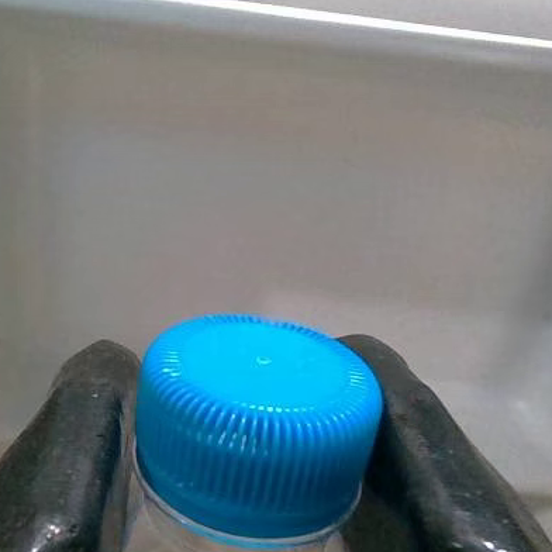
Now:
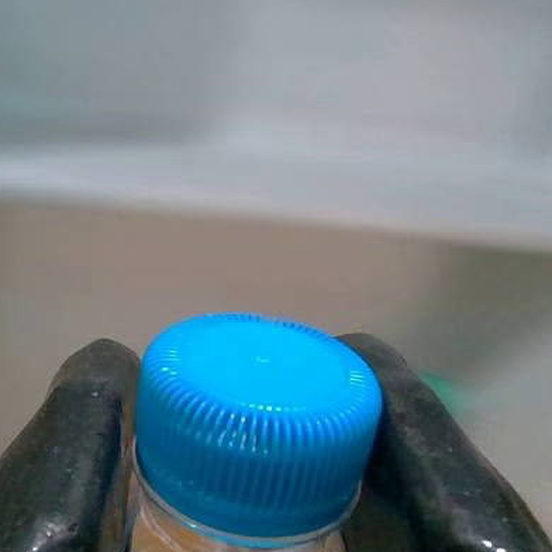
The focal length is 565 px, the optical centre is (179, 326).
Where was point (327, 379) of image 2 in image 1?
on the gripper
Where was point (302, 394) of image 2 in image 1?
on the gripper
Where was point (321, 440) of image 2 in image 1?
on the gripper
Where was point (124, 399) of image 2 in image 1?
on the gripper
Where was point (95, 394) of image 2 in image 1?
on the gripper
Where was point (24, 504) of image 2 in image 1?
on the gripper
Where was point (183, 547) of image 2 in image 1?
moved
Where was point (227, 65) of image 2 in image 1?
hidden
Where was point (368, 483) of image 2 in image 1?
on the gripper
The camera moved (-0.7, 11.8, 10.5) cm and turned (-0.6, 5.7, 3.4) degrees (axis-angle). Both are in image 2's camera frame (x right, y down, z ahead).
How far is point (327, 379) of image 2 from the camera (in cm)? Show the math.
Match in image 1: it moves with the camera, so can't triangulate
Depth ~ 7.0 cm
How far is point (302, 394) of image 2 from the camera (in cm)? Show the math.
Match in image 1: it moves with the camera, so can't triangulate
Depth ~ 6.7 cm
